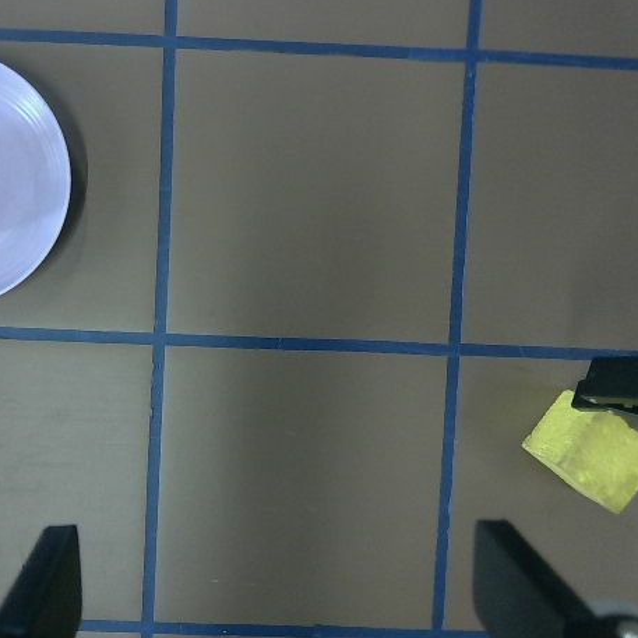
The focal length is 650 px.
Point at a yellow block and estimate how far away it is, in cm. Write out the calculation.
Pixel: (603, 458)
Edges: (569, 483), (619, 417)
Size in the image = sqrt((619 - 569)**2 + (483 - 417)**2) = 83 px
Real size ~ 6.0 cm
Depth = focal length * real size / size in the image = 650 * 6.0 / 83 = 47.0 cm
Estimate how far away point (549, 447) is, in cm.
49.3
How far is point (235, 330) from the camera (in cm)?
52.5
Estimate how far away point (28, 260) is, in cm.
50.4
